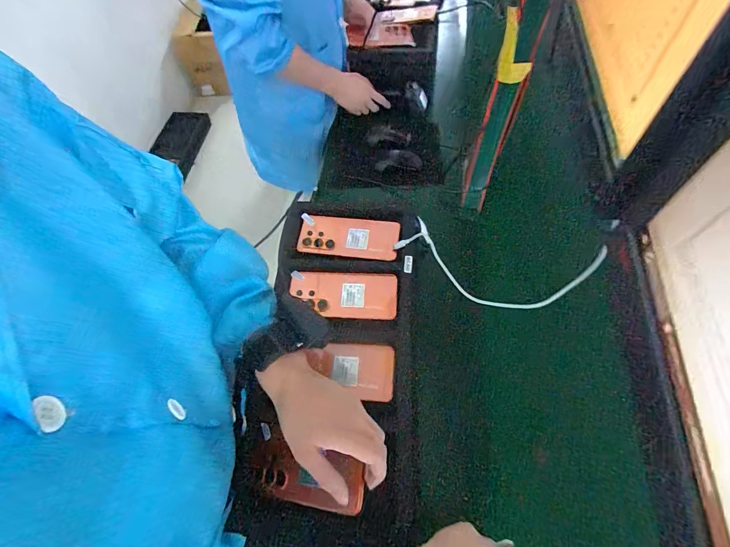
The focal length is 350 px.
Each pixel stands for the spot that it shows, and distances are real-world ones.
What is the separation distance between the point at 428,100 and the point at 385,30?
0.198m

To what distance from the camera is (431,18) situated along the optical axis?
0.909 m

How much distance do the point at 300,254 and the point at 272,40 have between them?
16.84 inches

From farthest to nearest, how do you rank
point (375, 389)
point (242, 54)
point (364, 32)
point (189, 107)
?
1. point (189, 107)
2. point (364, 32)
3. point (242, 54)
4. point (375, 389)

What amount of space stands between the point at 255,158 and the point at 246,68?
10.52 inches

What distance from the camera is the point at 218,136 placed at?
2108mm

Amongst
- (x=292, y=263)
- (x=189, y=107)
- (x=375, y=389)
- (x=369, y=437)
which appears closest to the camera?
(x=369, y=437)

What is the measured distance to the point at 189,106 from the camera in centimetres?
203.1

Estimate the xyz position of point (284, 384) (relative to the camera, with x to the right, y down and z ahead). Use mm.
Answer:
(-83, 116, 364)

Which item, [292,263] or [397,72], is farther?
[397,72]

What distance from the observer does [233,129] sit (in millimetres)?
2072

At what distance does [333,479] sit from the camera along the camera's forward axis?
1.107 feet

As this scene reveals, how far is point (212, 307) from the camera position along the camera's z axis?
13.92 inches

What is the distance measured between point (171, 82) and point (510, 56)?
6.821 ft

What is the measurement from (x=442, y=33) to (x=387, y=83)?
39.7 cm

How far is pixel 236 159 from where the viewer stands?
2183 mm

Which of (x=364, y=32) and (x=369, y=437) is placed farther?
(x=364, y=32)

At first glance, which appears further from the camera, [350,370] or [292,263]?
[292,263]

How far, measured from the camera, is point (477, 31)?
39.84 inches

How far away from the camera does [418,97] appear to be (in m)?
0.892

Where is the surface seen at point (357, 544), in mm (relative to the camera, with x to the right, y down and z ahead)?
(-8, 289, 373)

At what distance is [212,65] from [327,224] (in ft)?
5.660

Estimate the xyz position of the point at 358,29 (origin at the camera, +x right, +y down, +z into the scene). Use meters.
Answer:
(-0.016, -0.605, 0.866)
